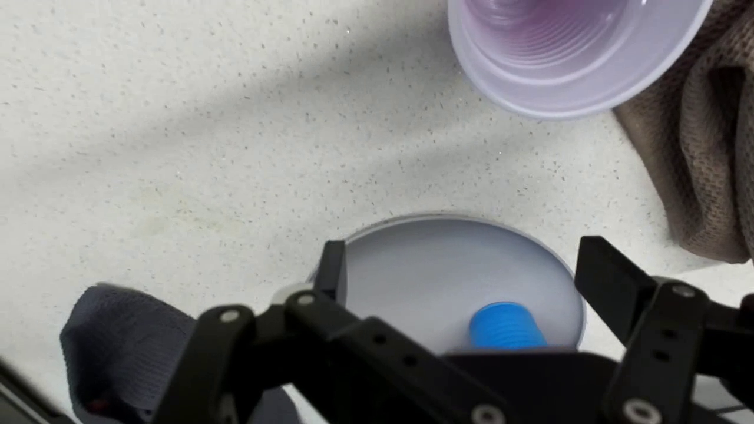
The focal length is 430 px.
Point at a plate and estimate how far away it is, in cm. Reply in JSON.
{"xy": [412, 277], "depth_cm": 38.0}
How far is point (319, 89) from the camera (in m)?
0.29
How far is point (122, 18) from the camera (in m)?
0.27
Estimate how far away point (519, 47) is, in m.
0.23
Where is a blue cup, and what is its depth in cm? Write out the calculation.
Position in the image: (506, 327)
Edges: (469, 325), (537, 325)
Span in pixels = 537 - 469 = 68 px
Real span: about 5.9 cm
Depth = focal length * real span / span in pixels = 430 * 5.9 / 68 = 37.3 cm
